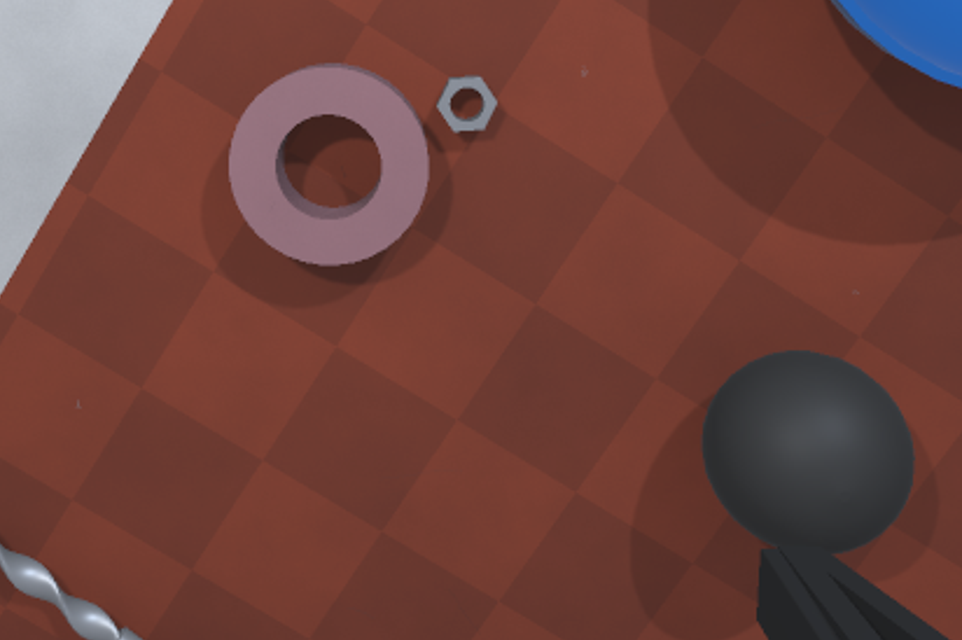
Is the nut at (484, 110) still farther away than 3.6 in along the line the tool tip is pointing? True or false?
True.
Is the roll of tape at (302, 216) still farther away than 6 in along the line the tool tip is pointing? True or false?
True.
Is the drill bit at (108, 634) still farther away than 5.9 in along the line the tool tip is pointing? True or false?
True.
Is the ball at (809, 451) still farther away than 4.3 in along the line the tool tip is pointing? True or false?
True.
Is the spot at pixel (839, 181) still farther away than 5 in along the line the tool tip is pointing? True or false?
True.
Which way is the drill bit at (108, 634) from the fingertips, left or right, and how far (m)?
Left: 0.084 m.
